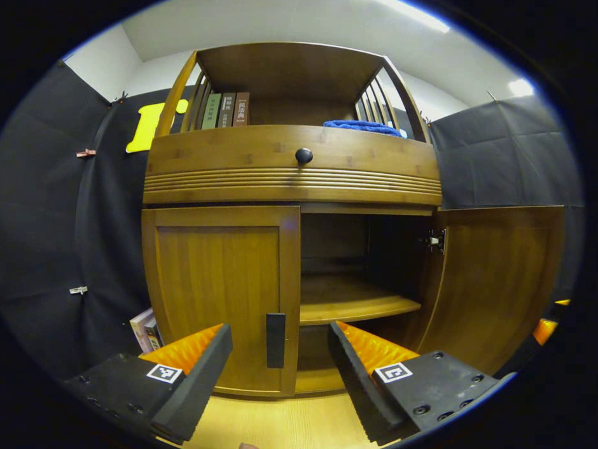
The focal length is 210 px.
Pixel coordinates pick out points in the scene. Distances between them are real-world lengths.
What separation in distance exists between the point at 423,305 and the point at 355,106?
2.777 ft

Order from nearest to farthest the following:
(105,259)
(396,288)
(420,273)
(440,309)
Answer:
1. (440,309)
2. (420,273)
3. (396,288)
4. (105,259)

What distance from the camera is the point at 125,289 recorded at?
626 millimetres

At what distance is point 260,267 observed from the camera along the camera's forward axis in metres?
0.316

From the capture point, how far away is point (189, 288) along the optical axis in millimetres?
300

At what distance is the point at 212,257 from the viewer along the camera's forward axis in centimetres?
30.6

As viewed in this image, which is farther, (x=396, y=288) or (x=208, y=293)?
(x=396, y=288)

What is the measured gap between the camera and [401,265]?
45.4cm

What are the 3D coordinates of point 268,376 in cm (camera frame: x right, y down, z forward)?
(-5.5, 37.9, 32.5)

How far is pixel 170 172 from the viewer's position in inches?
11.52

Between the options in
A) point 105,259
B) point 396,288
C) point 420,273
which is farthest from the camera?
point 105,259

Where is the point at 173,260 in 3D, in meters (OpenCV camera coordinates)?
(-0.212, 0.069, 0.296)

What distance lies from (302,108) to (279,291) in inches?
30.59

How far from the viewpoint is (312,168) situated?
0.318 m

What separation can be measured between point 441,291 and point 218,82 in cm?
94.8

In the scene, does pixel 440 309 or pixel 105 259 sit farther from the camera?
pixel 105 259

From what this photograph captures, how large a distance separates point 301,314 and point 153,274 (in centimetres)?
28.9

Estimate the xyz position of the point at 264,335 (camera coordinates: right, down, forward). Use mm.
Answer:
(-58, 232, 319)

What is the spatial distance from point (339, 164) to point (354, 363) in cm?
31.0

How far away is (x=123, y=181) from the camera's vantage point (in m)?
0.623

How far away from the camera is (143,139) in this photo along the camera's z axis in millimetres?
643

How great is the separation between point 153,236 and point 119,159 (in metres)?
0.746

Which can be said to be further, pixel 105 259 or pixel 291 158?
pixel 105 259
